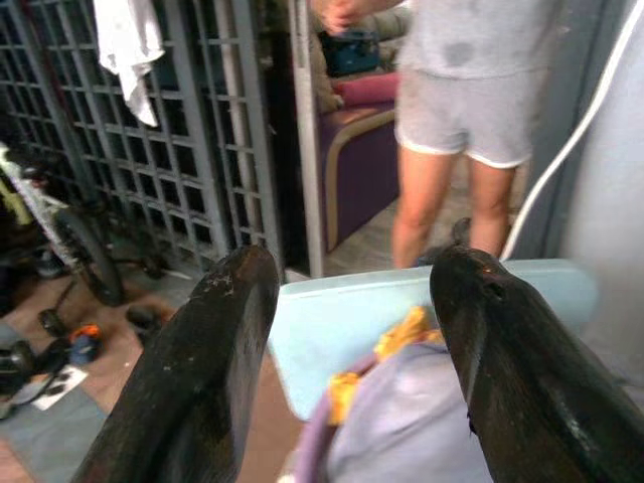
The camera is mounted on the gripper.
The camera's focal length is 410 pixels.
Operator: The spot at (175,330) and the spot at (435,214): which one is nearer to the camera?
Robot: the spot at (175,330)
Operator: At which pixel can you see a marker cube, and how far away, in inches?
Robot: No marker cube in view, so I can't say.
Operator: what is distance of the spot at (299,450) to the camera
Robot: ~12.5 in
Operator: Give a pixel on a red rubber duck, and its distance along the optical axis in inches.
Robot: I can't answer that: there isn't a red rubber duck in the photo.
